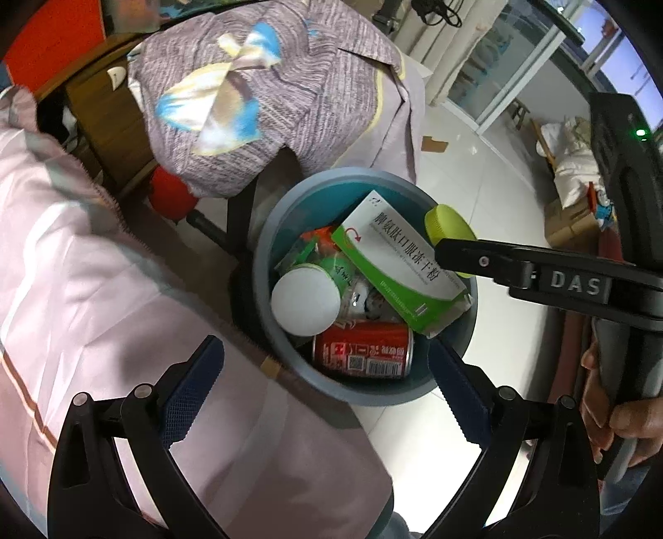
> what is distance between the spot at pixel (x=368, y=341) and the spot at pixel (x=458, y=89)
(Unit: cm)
Best guess: 161.4cm.
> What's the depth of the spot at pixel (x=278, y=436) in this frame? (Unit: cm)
That's 11.0cm.
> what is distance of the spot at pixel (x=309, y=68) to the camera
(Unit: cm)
It's 21.8cm away.
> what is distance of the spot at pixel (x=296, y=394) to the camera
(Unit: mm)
170mm, roughly.
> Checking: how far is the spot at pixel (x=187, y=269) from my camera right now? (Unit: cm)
The spot at pixel (x=187, y=269) sits about 58.9cm away.
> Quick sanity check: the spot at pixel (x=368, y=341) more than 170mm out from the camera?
yes
